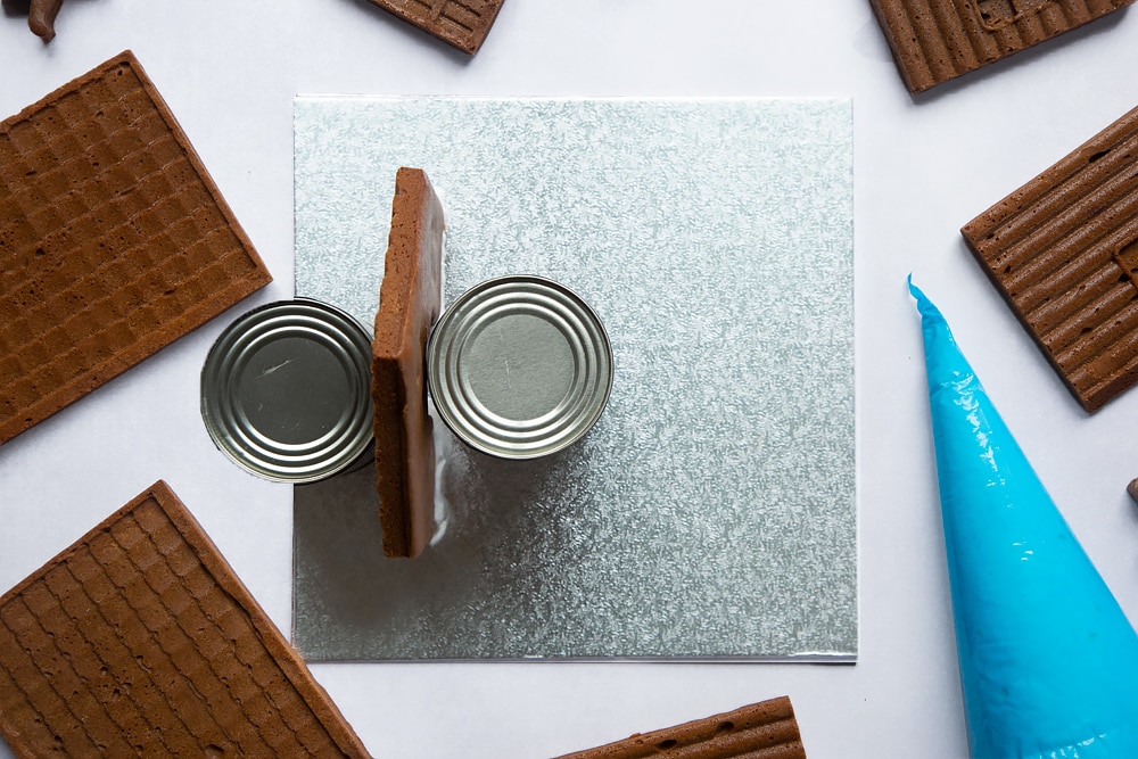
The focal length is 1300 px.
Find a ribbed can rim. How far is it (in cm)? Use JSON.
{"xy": [295, 396], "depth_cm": 52.4}
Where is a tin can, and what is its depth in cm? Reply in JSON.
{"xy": [520, 366], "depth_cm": 51.7}
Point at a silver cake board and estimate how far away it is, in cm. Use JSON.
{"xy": [675, 420], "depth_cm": 58.5}
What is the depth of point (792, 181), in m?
0.59
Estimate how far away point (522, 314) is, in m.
0.52
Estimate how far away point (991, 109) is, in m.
0.60
